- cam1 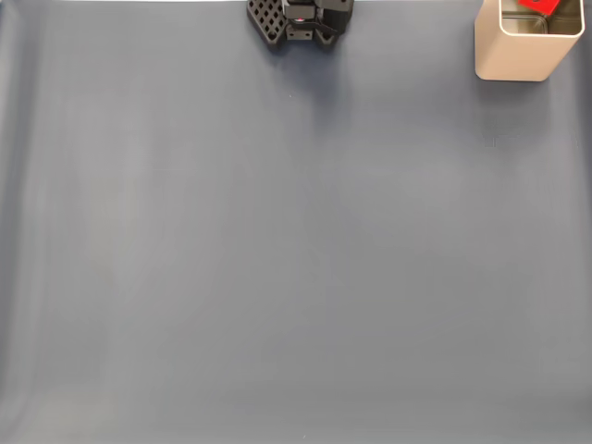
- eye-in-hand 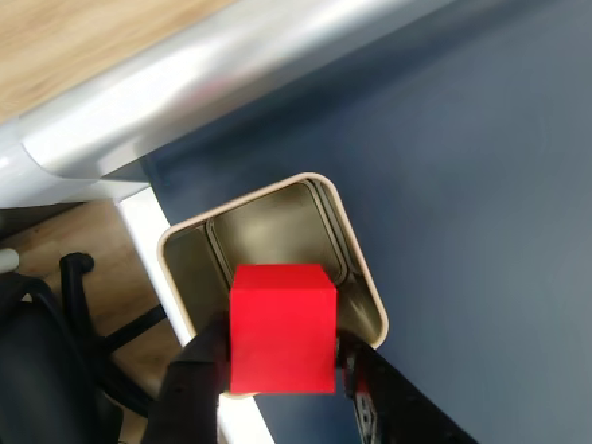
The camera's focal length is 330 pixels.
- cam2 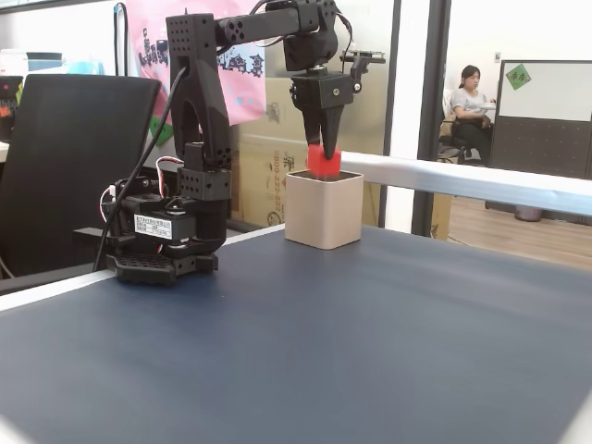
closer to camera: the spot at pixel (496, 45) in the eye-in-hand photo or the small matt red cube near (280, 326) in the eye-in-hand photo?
the small matt red cube near (280, 326) in the eye-in-hand photo
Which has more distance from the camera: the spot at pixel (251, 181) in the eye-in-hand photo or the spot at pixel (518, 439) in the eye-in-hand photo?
the spot at pixel (518, 439) in the eye-in-hand photo
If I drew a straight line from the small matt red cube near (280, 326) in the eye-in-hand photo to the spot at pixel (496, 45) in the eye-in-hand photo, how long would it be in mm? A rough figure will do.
186 mm
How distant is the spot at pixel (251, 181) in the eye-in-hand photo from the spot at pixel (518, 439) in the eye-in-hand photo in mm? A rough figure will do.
256 mm
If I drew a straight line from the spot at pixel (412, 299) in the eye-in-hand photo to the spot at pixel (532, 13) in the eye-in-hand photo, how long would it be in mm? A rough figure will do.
172 mm
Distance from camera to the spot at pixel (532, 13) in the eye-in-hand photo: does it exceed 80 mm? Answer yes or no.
yes
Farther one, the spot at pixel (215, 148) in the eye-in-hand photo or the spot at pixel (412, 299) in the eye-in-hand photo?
the spot at pixel (412, 299) in the eye-in-hand photo
